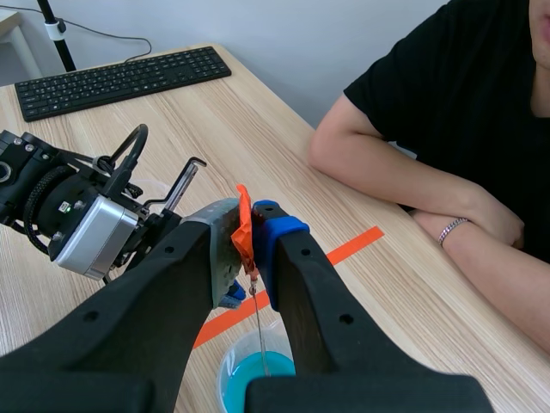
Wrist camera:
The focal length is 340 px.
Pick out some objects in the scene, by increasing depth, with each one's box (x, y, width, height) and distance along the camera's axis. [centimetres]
1. orange tape strip: [193, 226, 191, 122], 40.1 cm
2. black keyboard: [15, 46, 216, 75], 65.4 cm

